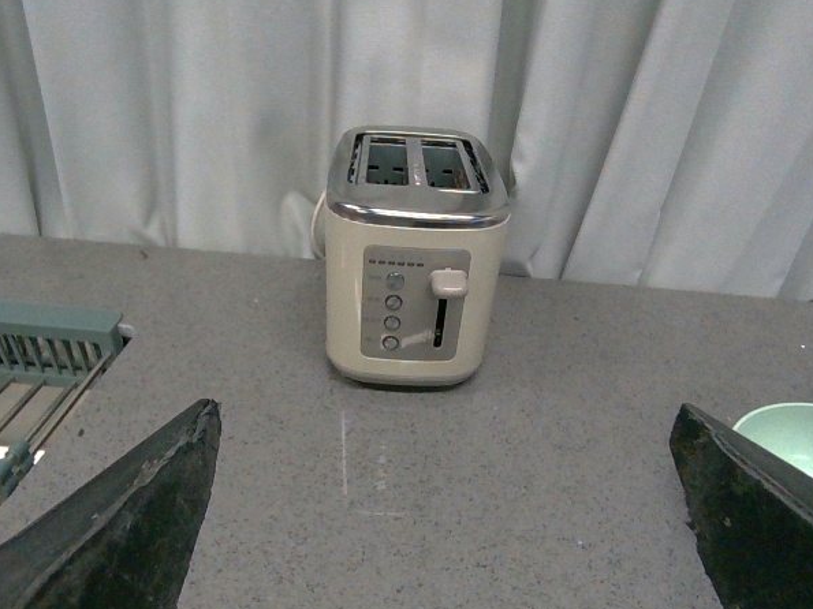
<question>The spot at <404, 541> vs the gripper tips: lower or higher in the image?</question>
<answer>lower</answer>
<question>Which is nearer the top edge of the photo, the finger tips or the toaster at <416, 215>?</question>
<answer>the toaster at <416, 215></answer>
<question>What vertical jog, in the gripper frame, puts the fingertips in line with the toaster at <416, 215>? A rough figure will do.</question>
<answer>down: 7cm</answer>
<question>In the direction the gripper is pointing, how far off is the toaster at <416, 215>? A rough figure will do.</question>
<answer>32cm</answer>
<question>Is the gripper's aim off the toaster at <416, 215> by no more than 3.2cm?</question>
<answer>no</answer>
